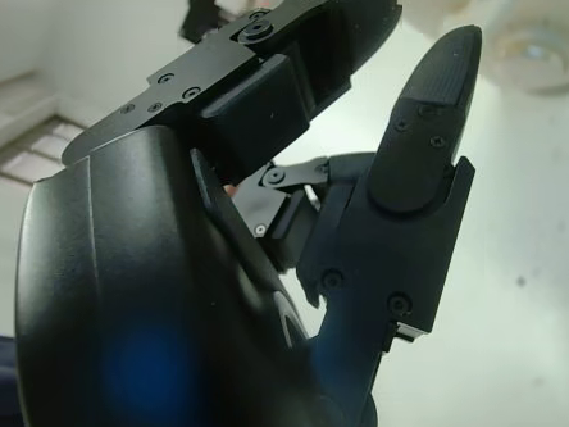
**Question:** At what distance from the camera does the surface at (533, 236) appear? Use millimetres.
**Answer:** ~158 millimetres

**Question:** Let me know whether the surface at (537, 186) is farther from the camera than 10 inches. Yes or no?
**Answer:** no

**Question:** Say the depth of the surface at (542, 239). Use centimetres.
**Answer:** ~15.4 centimetres

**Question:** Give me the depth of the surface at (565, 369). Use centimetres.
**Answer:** ~12.9 centimetres

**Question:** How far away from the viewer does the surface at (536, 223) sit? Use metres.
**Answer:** ~0.159 metres

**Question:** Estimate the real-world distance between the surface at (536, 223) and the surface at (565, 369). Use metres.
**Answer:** ~0.061 metres

